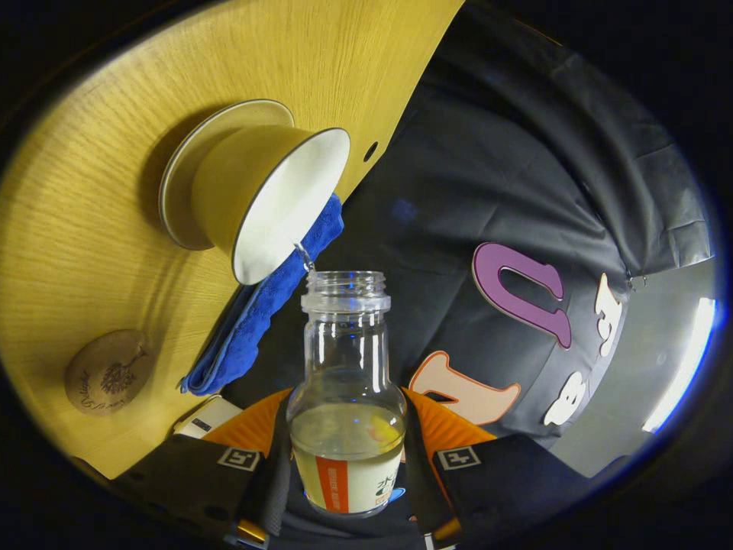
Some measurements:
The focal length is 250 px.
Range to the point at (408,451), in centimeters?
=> 7.9 centimeters
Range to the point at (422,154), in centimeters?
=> 61.9 centimeters
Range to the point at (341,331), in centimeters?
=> 10.4 centimeters
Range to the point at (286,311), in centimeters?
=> 49.8 centimeters
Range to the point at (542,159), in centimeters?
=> 59.1 centimeters
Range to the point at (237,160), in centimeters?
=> 9.7 centimeters
